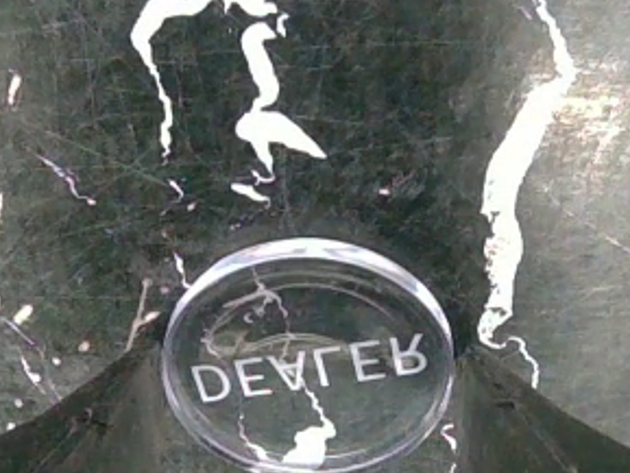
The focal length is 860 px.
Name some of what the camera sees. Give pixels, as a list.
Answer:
- clear DEALER disc [306,356]

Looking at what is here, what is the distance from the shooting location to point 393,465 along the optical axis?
164 mm

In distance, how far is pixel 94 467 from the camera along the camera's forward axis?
0.10 meters

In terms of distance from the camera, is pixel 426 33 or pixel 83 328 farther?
pixel 83 328

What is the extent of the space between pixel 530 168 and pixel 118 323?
0.07 m

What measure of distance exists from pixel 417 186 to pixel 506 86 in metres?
0.02

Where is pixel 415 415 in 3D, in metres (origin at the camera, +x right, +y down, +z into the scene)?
(0.018, 0.032, 0.153)

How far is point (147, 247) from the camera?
139mm

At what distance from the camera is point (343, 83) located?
124 mm

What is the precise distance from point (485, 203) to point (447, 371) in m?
0.03

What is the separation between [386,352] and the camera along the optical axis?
145 millimetres

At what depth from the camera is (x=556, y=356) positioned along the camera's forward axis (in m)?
0.15

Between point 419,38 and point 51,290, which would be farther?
point 51,290

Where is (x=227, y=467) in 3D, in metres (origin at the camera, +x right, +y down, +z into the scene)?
(-0.017, 0.045, 0.165)

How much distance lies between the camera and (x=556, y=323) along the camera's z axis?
0.15 m

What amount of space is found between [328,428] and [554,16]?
0.265ft

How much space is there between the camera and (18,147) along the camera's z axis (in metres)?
0.13

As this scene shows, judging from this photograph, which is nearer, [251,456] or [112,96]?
[112,96]
